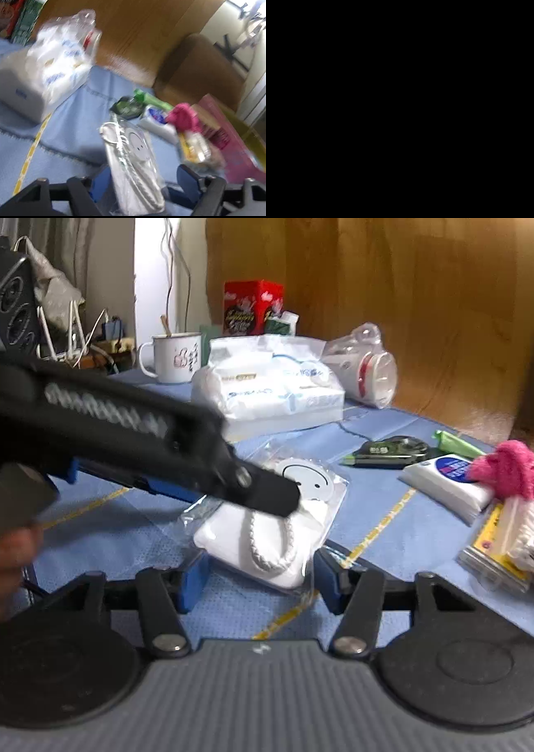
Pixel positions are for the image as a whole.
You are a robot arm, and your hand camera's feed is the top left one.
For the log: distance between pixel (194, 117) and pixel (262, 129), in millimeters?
About 536 mm.
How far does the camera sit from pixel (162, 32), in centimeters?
Looks like 50.0 cm.
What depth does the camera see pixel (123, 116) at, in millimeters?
About 282 mm.
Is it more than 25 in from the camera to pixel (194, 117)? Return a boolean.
False
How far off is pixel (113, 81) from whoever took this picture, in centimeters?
I'd say 41.3 cm.
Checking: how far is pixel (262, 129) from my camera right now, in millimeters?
I'd say 622 mm.
